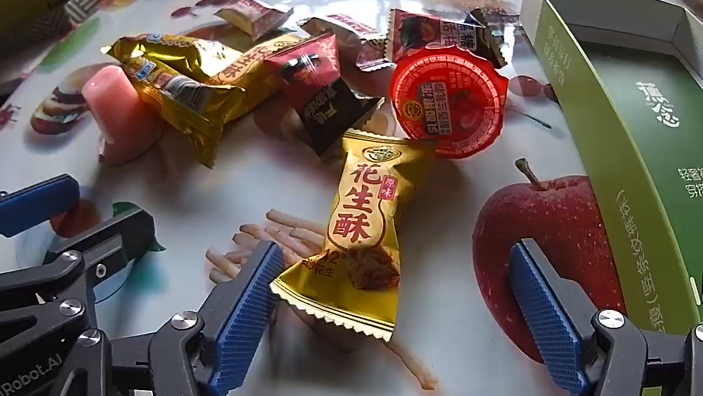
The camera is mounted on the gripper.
Which way must the red-lidded jelly cup move to reach the green box @ column 687, row 215, left or right?
right
which way does the gold snack packet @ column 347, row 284 need to move to get to the green box @ column 687, row 215? left or right?
right
In the displayed image, does the gold snack packet lie down or up relative to the green box @ column 687, row 215?
down
Judging by the image, which way, down or up, should the red-lidded jelly cup go to reach the gold snack packet?
down
Is the red-lidded jelly cup narrower than 0.08 m or not? Write 1 for yes and 0 for no.
1
